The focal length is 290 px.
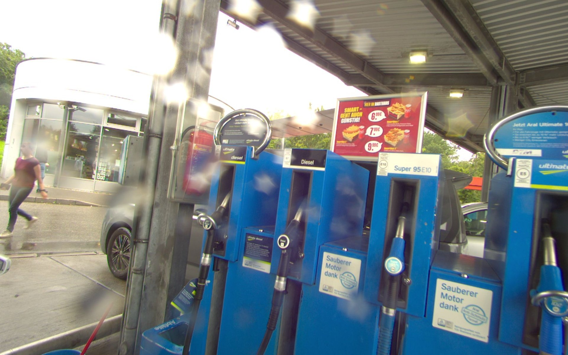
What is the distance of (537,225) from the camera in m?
1.09

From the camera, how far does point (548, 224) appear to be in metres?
5.53

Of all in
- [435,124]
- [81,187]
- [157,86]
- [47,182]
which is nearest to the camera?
[435,124]

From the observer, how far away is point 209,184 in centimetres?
192

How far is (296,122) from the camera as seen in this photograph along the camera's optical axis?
13.7 metres

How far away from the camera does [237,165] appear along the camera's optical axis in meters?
1.40

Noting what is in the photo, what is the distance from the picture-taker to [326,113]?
4.31 feet

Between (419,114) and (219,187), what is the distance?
1277 mm

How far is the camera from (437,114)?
114cm

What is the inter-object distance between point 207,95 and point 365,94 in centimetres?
109

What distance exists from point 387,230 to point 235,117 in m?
1.48

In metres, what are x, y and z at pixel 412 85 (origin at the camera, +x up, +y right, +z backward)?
(0.42, 0.56, -1.28)

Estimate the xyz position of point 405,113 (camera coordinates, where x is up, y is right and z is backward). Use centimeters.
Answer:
(28, 49, -119)

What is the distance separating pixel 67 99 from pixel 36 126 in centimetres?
342

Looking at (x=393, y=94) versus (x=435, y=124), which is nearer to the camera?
(x=393, y=94)

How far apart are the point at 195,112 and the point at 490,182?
1.70 metres

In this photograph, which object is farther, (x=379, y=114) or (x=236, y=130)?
(x=236, y=130)

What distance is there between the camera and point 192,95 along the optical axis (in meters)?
1.95

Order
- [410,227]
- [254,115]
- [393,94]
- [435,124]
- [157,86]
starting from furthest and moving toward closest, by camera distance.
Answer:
1. [410,227]
2. [157,86]
3. [254,115]
4. [435,124]
5. [393,94]

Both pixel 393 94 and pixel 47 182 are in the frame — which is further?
pixel 47 182

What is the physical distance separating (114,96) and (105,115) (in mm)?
970

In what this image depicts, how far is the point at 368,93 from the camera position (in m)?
1.41

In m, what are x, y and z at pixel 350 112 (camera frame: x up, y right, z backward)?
(0.36, 0.33, -1.49)
